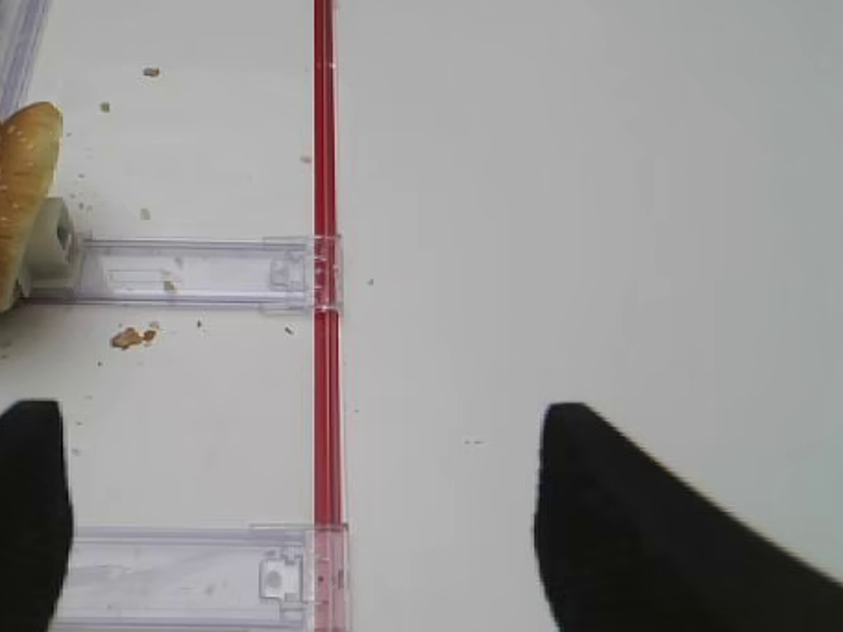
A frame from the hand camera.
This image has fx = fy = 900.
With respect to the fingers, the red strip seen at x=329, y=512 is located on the right.
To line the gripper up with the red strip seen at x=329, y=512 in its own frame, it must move 15.4 cm down.
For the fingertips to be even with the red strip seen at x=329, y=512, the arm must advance 17.9 cm.
